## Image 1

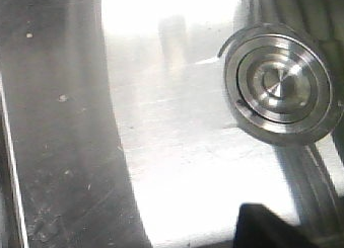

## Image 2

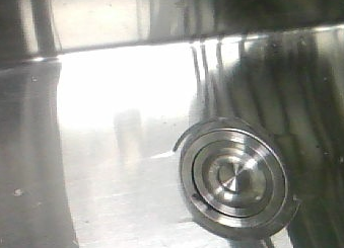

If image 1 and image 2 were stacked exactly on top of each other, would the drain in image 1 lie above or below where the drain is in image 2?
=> above
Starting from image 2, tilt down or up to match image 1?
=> down
